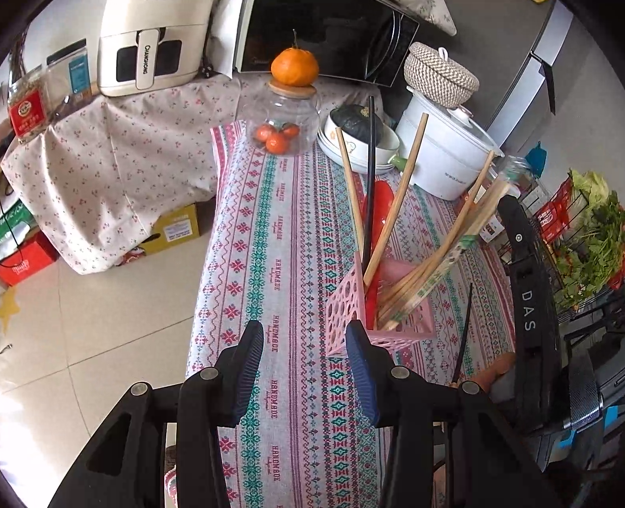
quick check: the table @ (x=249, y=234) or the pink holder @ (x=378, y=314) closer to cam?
Should be the pink holder.
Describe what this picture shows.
Black gripper jaws reach over a table with a patterned cloth, where a pink holder of chopsticks and utensils lies in front of a jar, a bowl and a white pot, with kitchen appliances behind.
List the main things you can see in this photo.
There are black gripper jaws, a patterned tablecloth, a pink holder with chopsticks and other utensils, a glass jar with a small pumpkin on its lid, a dark squash in a white bowl, a white pot, a woven basket, a microwave, a white appliance and some leafy greens.
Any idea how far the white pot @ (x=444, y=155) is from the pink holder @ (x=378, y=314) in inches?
14.2 in
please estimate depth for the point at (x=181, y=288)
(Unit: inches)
It's 21.8 in away.
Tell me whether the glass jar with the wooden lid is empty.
No, the jar has some round orange-red items inside it.
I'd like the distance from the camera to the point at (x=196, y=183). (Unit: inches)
Depth: 22.3 in.
